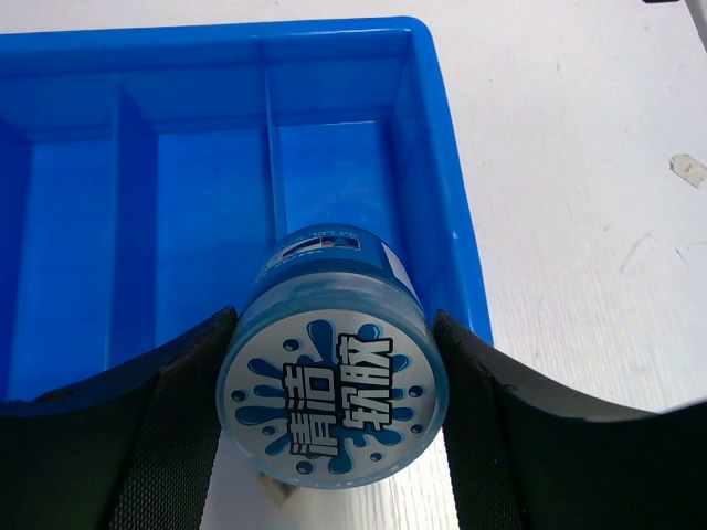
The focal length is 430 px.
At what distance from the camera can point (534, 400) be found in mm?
74

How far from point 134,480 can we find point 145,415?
11mm

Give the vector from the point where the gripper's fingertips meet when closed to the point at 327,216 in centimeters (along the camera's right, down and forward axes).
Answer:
(-1.1, -5.2, 13.5)

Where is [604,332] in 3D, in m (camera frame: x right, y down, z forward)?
(0.163, 0.040, 0.279)

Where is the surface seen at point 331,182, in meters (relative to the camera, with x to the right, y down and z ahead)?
(-0.015, -0.060, 0.291)

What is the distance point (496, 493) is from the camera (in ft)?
0.274

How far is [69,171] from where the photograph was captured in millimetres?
282

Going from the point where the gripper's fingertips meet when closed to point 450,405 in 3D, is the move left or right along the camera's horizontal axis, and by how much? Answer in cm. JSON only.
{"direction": "right", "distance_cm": 3.3}

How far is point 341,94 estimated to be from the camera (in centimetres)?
27.4

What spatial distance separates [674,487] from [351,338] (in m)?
0.072

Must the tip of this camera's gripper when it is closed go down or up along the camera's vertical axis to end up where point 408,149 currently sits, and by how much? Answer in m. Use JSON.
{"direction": "up", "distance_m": 0.091}

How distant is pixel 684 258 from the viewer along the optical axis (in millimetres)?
297

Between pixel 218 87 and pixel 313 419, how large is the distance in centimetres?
21.5

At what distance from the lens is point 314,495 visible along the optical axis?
0.243 m

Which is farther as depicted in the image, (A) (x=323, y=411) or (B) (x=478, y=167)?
(B) (x=478, y=167)

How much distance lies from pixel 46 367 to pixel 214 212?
13.3cm

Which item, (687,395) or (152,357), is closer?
(152,357)

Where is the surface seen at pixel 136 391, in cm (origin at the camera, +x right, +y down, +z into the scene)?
(-4.0, 2.2, 7.9)

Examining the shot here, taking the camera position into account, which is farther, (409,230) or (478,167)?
(478,167)

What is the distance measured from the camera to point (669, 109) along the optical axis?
13.02 inches

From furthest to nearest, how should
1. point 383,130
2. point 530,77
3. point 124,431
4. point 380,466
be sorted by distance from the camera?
1. point 530,77
2. point 383,130
3. point 380,466
4. point 124,431

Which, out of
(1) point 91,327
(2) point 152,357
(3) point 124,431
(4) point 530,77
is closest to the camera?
(3) point 124,431

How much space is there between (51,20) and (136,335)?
0.858 ft

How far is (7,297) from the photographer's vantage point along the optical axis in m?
0.252

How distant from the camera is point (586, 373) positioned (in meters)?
0.271

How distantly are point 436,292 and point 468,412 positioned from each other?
129mm

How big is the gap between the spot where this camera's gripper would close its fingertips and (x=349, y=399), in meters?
0.039
